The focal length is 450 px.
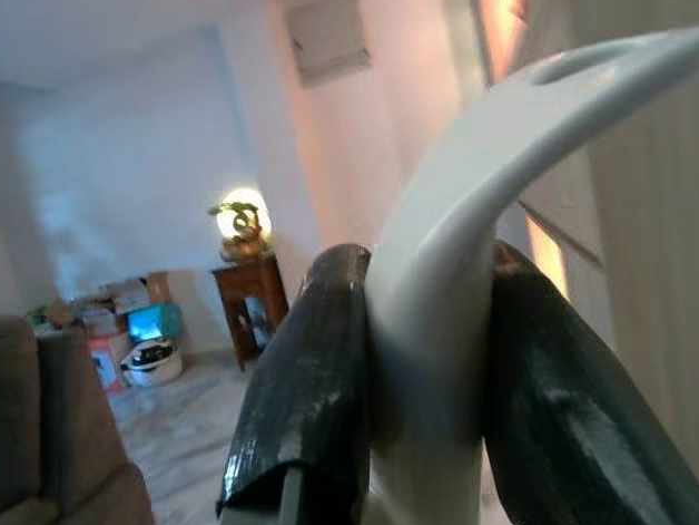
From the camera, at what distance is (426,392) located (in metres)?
0.067

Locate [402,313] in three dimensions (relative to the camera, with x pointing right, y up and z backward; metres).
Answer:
(0.007, -0.007, -0.063)

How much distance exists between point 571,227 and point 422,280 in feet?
3.077

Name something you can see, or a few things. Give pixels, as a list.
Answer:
- dustpan handle [481, 184]

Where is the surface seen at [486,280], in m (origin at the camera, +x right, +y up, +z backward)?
(0.019, -0.002, -0.063)

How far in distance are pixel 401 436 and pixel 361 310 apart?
0.86 inches

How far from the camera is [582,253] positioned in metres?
0.838

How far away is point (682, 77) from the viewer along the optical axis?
0.251 feet

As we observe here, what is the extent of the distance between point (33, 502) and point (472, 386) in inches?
45.75

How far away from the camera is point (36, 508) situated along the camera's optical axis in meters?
0.905

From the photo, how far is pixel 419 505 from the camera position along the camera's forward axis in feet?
0.266

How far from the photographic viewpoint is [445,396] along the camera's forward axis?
0.068m

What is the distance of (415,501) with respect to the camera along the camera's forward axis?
0.263ft

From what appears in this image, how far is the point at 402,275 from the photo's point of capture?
0.062 meters
